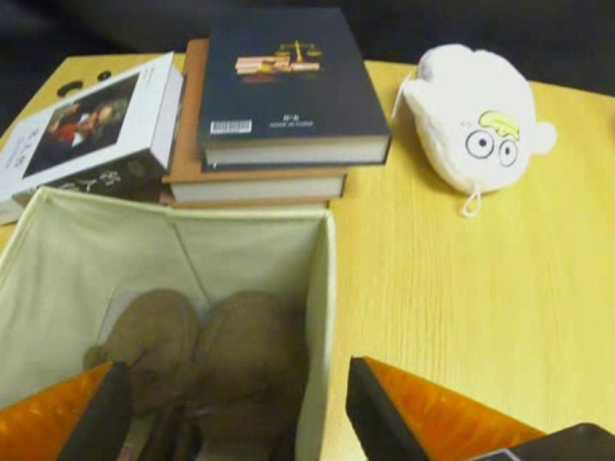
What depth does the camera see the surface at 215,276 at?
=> About 307 millimeters
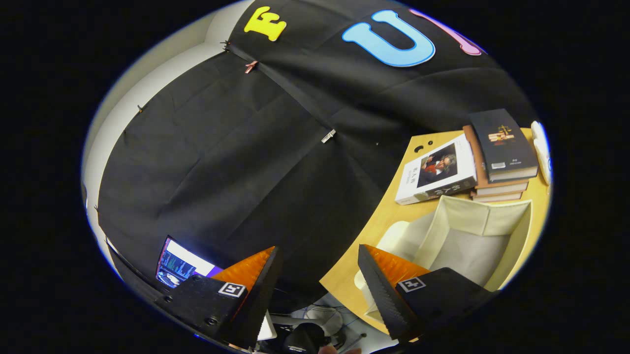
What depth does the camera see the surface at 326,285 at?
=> About 464 millimeters
